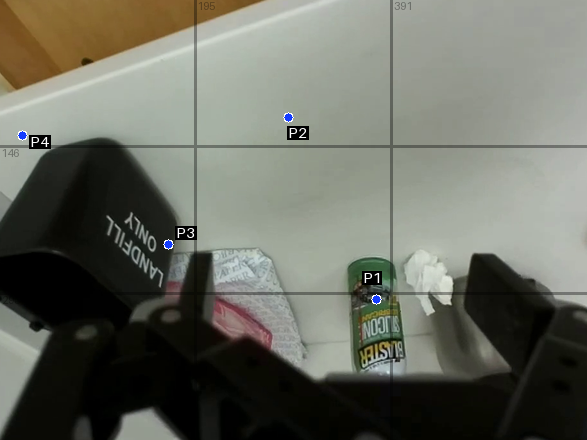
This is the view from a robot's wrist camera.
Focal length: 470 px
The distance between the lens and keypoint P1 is 60.7 centimetres.
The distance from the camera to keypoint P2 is 46.8 centimetres.
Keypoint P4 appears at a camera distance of 49.7 centimetres.
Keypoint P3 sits 53.6 centimetres from the camera.
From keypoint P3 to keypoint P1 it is 26.8 centimetres.
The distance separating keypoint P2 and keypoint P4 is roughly 29.5 centimetres.
